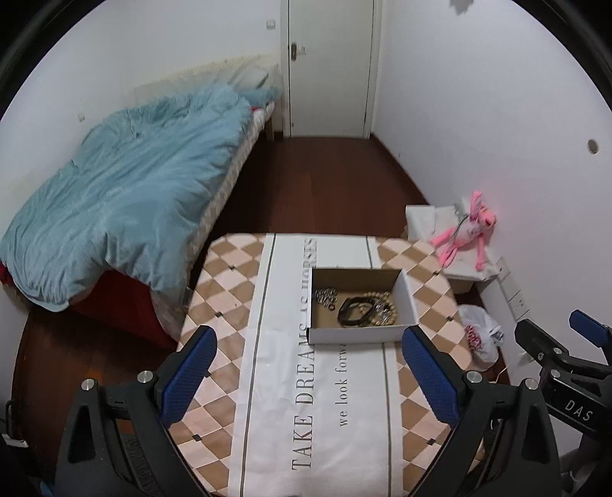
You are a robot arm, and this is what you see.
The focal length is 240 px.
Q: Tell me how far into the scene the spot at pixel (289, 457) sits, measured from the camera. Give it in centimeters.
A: It's roughly 25.9 centimeters from the lens.
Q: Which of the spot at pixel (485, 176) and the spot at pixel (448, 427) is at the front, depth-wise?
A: That would be the spot at pixel (448, 427).
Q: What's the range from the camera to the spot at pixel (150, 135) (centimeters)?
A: It's roughly 104.6 centimeters from the lens.
